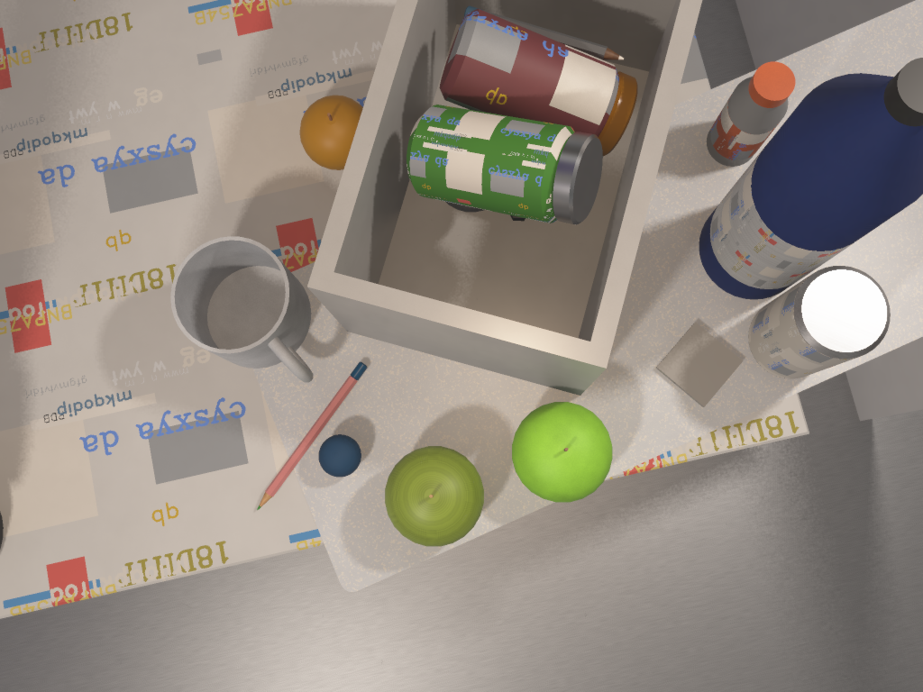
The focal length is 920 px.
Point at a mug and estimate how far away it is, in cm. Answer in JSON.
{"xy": [242, 305], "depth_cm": 76.6}
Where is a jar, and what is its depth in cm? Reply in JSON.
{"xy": [505, 164], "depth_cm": 59.3}
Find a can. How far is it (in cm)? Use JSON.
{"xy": [820, 323], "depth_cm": 63.1}
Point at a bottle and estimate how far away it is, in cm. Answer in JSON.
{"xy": [751, 114], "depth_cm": 68.6}
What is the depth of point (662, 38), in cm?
71.3
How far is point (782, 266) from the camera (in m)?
0.651
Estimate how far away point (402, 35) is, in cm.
62.2
